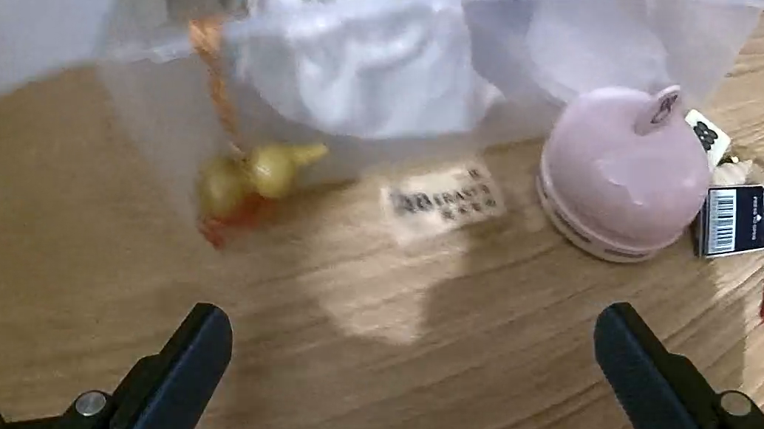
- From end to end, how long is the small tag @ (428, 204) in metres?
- About 0.040 meters.
